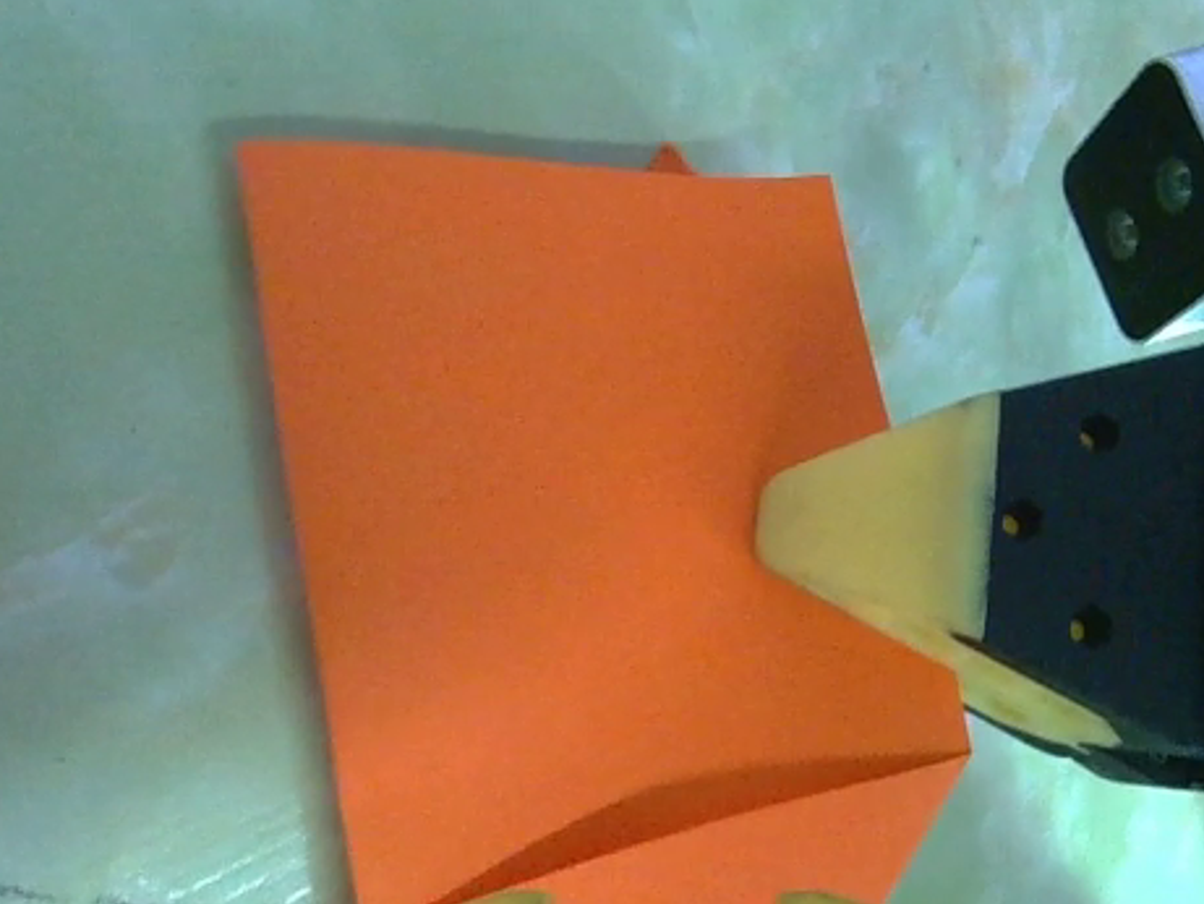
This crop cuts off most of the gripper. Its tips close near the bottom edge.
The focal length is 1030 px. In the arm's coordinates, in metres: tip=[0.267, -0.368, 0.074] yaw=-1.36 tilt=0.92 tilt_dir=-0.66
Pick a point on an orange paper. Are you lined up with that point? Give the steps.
Orange paper: at (549, 369)
Spot straight below the gripper: (356, 788)
Error right in the image ≈ 0.027 m
Error up in the image ≈ 0.060 m
Image right, in the arm's axes = (cos(yaw), sin(yaw)) = (cos(-1.36), sin(-1.36)) = (0.209, -0.978)
Image up, in the arm's axes = (-sin(yaw), cos(yaw)) = (0.978, 0.209)
Move = error right · image right + error up · image up = 0.027 · (0.209, -0.978) + 0.060 · (0.978, 0.209) = (0.064, -0.014) m
Goal = tip + move = (0.267, -0.368) + (0.064, -0.014) = (0.331, -0.382) m
Distance to move = √(0.064² + (-0.014)²) = 0.066 m
Lined up (within 0.02 m)? 0.066 ≥ 0.02, so no
